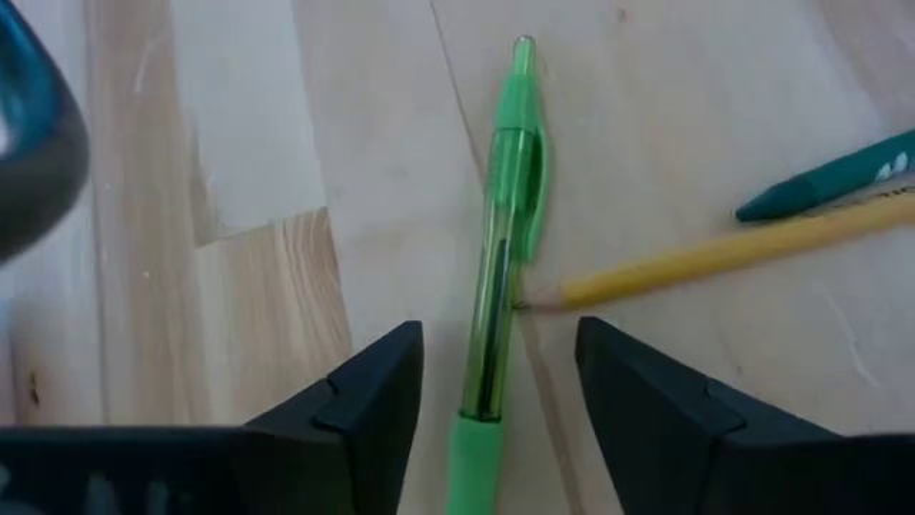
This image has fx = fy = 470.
If I want the fingers aimed exactly at the green pen at column 499, row 245, how do I shift them without going forward? Reply in plain English.
=> Roughly 0.001 m left and 0.020 m up.
how far do I still have to push forward to be even with the green pen at column 499, row 245
Reply in plain English.
=> That'd be 0.011 m.
